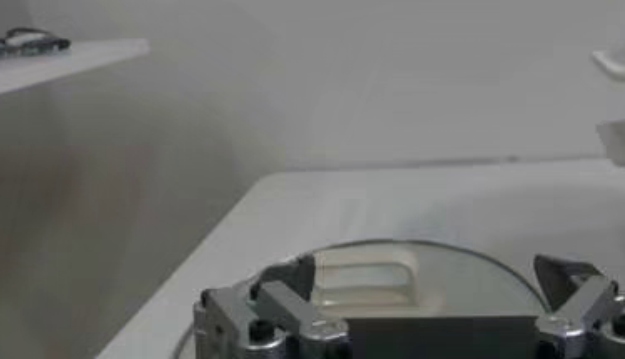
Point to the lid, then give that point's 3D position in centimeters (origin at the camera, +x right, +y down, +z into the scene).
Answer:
(410,284), at (7.1, 7.5, 39.5)

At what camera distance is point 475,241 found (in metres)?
0.533

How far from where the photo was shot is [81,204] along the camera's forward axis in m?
0.920

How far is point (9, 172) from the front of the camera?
0.932 meters

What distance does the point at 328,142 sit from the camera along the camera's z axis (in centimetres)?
77.7

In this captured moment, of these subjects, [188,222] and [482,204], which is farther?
[188,222]

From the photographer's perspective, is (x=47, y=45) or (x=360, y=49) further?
(x=360, y=49)

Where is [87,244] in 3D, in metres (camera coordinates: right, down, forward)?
(-0.351, 0.100, 0.945)

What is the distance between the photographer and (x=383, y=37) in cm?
70.4

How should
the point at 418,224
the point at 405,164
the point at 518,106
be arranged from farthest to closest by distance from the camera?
the point at 405,164
the point at 518,106
the point at 418,224

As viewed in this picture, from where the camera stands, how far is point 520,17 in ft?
2.131

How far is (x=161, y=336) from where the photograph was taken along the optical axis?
47.2 cm

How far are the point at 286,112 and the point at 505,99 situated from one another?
30.1 cm

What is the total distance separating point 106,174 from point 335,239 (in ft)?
1.499

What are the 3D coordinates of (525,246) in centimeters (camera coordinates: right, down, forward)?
(20.4, 6.4, 50.7)

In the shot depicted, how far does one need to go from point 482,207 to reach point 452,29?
0.784 ft

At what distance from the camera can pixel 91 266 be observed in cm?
95.9

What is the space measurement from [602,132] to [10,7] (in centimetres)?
80.8
